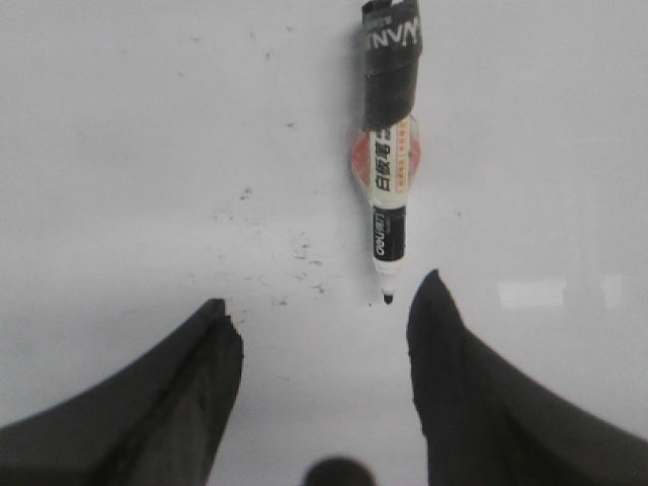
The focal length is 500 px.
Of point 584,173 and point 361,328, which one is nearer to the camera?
point 584,173

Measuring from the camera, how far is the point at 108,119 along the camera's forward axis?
8.70 inches

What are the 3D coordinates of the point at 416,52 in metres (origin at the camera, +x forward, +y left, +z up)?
(0.176, -0.032, 0.060)

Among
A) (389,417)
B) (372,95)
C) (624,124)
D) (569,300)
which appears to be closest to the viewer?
(372,95)

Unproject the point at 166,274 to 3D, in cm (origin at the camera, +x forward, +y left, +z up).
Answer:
(26.3, 8.4, -2.9)

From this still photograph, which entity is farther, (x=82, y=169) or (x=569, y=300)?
(x=569, y=300)

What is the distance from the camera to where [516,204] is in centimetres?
23.6

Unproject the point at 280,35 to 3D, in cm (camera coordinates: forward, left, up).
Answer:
(20.1, 1.8, 7.4)

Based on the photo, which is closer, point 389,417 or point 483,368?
point 483,368

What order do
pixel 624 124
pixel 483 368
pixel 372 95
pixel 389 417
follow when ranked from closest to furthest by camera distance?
pixel 483 368 → pixel 372 95 → pixel 624 124 → pixel 389 417

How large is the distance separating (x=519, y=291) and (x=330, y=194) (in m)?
0.114

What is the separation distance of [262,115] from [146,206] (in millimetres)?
75

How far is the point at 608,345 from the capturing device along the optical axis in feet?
0.917

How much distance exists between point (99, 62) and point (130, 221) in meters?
0.077

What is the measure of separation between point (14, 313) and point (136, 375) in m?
0.243

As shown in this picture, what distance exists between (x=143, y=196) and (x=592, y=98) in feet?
0.675

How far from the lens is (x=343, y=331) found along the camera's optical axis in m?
0.279

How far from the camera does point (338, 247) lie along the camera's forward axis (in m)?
0.251

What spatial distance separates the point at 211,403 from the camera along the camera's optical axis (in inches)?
4.05

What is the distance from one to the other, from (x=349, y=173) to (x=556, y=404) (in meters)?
0.166

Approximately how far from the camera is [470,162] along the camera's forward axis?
0.742 feet

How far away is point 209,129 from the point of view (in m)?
0.222

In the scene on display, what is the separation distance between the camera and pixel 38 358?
0.297 metres
